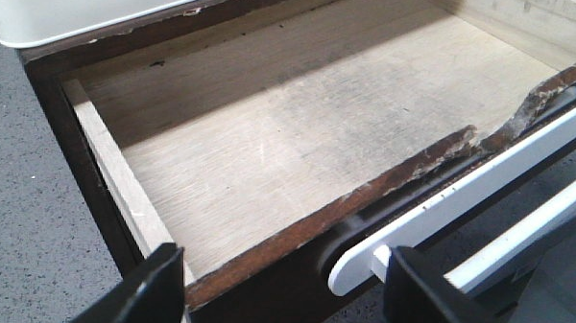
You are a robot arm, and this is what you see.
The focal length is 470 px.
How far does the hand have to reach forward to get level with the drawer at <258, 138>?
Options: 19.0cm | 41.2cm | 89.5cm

19.0cm

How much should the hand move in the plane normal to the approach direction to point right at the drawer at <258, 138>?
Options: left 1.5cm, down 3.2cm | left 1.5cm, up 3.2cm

left 1.5cm, down 3.2cm

